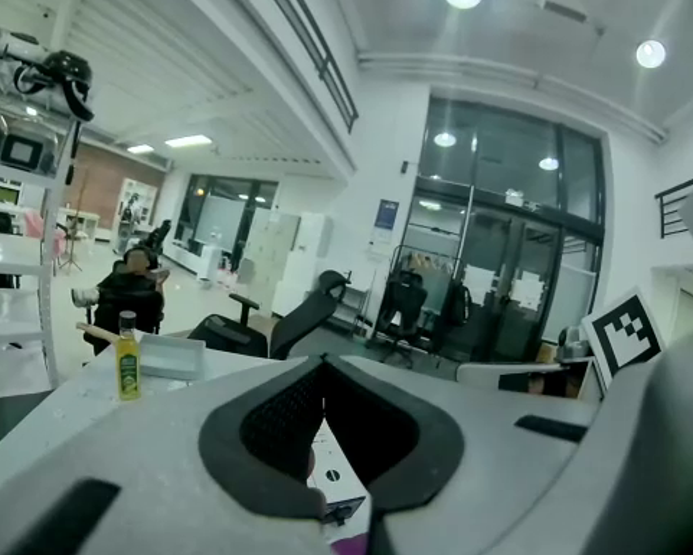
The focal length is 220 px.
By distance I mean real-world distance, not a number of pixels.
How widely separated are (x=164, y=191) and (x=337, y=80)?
4.992 meters

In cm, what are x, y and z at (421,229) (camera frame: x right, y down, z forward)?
(117.6, -72.0, 330.7)

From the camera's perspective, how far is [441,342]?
322.4 cm

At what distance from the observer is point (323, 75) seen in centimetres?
207.0

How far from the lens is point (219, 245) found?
13.897ft

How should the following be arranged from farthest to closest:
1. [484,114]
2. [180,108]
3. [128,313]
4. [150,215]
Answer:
[150,215], [484,114], [180,108], [128,313]

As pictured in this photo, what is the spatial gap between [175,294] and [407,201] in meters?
3.944

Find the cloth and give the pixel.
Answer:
(349, 554)

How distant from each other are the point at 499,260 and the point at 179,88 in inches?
195.19

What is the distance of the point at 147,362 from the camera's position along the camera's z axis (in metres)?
0.435

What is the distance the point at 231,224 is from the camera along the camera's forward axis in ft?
14.091

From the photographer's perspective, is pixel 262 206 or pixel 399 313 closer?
pixel 399 313

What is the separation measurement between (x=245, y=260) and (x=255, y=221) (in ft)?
2.249

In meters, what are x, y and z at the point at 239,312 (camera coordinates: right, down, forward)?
(-1.643, 0.574, 3.166)

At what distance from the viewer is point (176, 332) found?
2.025 metres

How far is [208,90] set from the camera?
162.1cm

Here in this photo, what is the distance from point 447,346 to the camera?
324.5 cm

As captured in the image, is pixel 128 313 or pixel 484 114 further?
pixel 484 114
